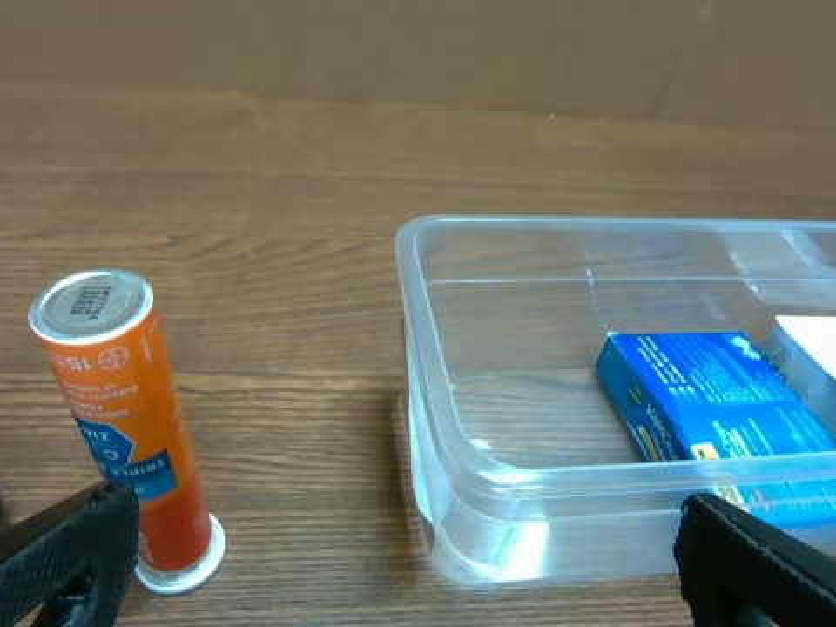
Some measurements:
After a top-bottom mirror of this image, would the part of the blue box at column 707, row 406 sit in the right or left half?
right
Because of the blue box at column 707, row 406, which side of the frame is the safe lane, right or left?
left
